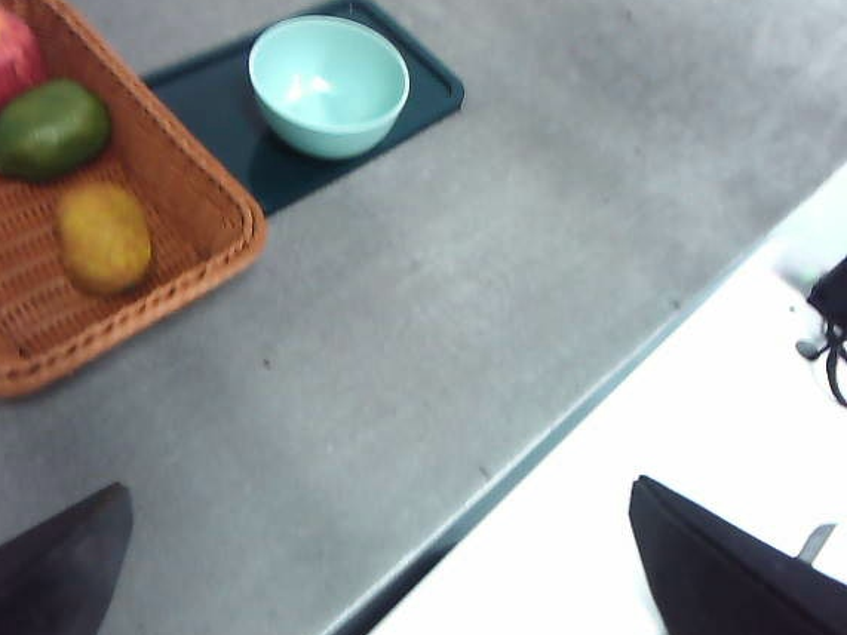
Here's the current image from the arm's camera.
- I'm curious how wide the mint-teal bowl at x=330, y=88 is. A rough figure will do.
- Approximately 12 centimeters.
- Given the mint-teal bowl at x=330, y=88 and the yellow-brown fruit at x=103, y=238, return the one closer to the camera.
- It looks like the yellow-brown fruit is nearer.
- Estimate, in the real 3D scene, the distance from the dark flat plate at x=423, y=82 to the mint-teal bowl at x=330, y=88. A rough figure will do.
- 9 centimeters
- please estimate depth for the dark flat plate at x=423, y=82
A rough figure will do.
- About 60 centimeters from the camera.
